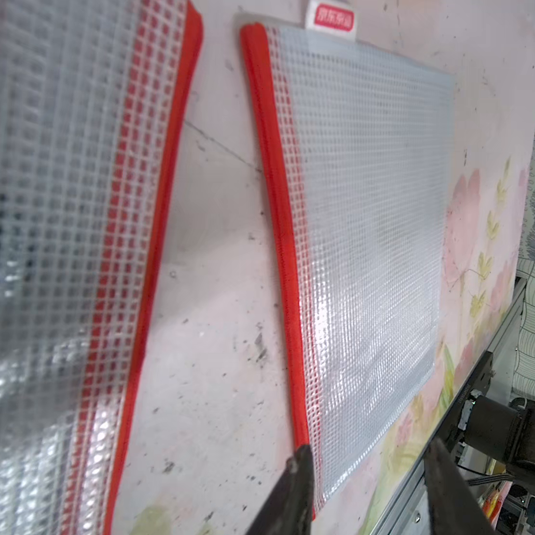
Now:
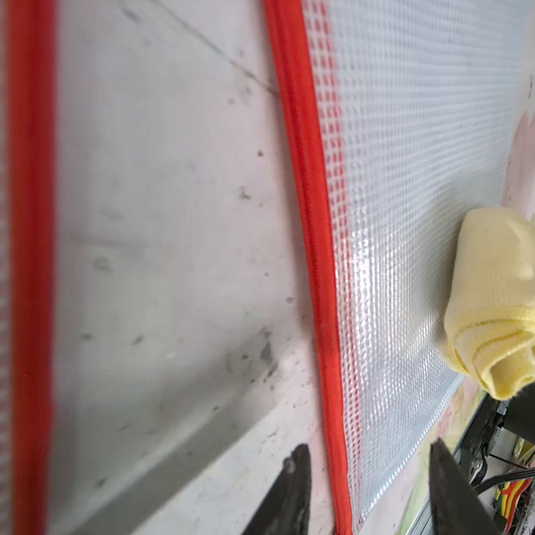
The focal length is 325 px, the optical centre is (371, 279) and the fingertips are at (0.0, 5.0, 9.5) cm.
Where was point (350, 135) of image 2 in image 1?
[310, 200]
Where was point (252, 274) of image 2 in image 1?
[253, 286]
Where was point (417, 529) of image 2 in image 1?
[385, 527]
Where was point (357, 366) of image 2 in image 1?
[316, 360]
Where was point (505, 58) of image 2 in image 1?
[436, 138]
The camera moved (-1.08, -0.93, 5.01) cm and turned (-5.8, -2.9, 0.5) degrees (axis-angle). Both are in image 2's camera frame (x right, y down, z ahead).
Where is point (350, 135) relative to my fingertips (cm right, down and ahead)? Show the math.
Match in image 1: (310, 200)
Lens distortion: small
Corrected for the turn = (310, 200) rotated by (5.8, 2.9, -0.5) degrees = (324, 165)
Disparity in y = 165 - 135 = 30 px
Pixels from centre = 165 - 279 = -114 px
Depth = (focal length * move down - pixels from centre * move ahead) / disparity = (325 * (-0.93) - (-114) * 5.01) / 30 = (-302.25 - (-571.14)) / 30 = 268.89 / 30 = 9.0 cm
Right of the camera ≈ -0.6 cm
Down from the camera ≈ -3.7 cm
From the fingertips = (right, down, depth) - fingertips = (-0.6, -3.7, 9.0) - (0.0, 5.0, 9.5) = (-0.6, -8.7, -0.5) cm
Is that point where the fingertips would close? no
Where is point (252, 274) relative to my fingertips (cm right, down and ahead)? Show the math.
Match in image 1: (253, 286)
Lens distortion: small
Corrected for the turn = (253, 286) rotated by (5.8, 2.9, -0.5) degrees = (271, 254)
Disparity in y = 254 - 274 = -20 px
Pixels from centre = 254 - 279 = -25 px
Depth = (focal length * move down - pixels from centre * move ahead) / disparity = (325 * (-0.93) - (-25) * 5.01) / (-20) = (-302.25 - (-125.25)) / (-20) = -177 / (-20) = 8.8 cm
Right of the camera = (x - centre x) * depth / focal length = (252 - 371) * 8.8 / 325 = -3.2 cm
Down from the camera = (y - centre y) * depth / focal length = (274 - 279) * 8.8 / 325 = -0.1 cm
From the fingertips = (right, down, depth) - fingertips = (-3.2, -0.1, 8.8) - (0.0, 5.0, 9.5) = (-3.2, -5.1, -0.7) cm
Is that point where the fingertips would close? no
